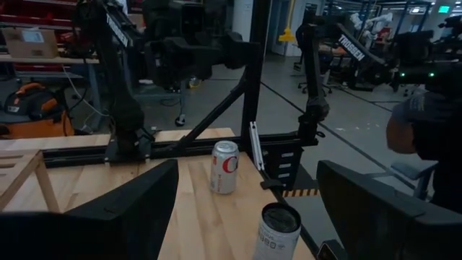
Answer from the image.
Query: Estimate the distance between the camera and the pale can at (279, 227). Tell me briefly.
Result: Approximately 30.5cm.
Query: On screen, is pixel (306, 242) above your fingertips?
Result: No.
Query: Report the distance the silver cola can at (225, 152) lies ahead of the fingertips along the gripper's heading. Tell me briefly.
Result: 39.0cm or so.
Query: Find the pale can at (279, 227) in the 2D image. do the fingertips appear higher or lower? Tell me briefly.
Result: In the 2D image, the fingertips appear higher than the pale can at (279, 227).
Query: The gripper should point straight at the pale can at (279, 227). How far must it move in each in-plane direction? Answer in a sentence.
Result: That's 5.1cm right and 16.6cm down.
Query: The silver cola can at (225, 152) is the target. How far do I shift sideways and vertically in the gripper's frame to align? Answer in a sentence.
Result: Move 2.8cm left and 17.1cm down.
